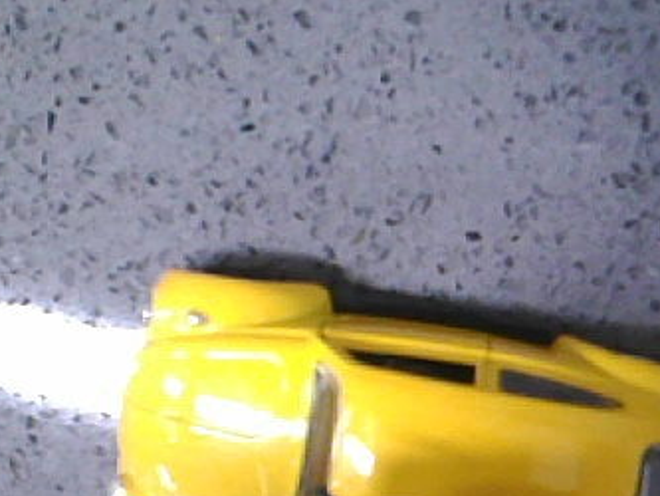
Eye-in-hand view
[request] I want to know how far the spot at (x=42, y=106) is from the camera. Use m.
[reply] around 0.182 m
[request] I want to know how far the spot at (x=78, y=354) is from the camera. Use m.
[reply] around 0.182 m
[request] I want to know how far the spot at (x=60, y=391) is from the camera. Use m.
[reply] around 0.182 m
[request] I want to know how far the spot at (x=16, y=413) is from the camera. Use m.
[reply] around 0.183 m
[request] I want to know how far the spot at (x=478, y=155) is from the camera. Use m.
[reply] around 0.171 m
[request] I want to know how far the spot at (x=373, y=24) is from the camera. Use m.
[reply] around 0.174 m
